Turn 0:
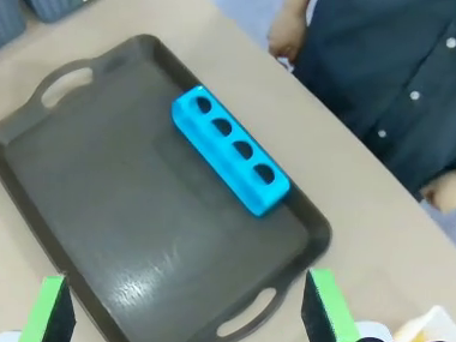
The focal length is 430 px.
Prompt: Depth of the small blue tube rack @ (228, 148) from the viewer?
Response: roughly 50.3 cm

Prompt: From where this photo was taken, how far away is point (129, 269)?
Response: roughly 49.6 cm

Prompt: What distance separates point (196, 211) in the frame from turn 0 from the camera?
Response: roughly 53.0 cm

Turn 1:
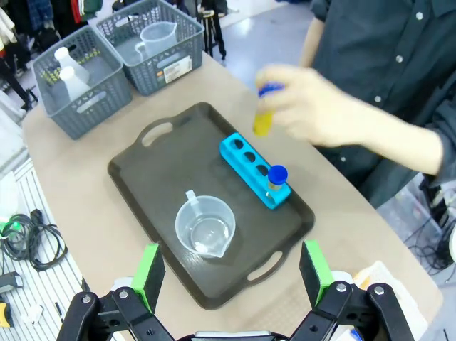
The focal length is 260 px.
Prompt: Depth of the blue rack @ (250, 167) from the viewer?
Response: roughly 50.2 cm

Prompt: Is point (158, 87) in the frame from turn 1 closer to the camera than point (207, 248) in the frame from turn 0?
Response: no

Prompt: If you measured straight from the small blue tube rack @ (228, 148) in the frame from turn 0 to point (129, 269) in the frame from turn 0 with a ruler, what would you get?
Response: roughly 18.4 cm

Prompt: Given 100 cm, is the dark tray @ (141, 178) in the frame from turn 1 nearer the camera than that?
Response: yes

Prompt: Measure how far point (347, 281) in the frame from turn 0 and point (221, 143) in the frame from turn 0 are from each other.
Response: roughly 23.1 cm

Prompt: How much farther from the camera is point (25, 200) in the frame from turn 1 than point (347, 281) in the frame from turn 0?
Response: 15.0 cm

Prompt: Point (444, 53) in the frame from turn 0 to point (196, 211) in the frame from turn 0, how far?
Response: roughly 37.0 cm

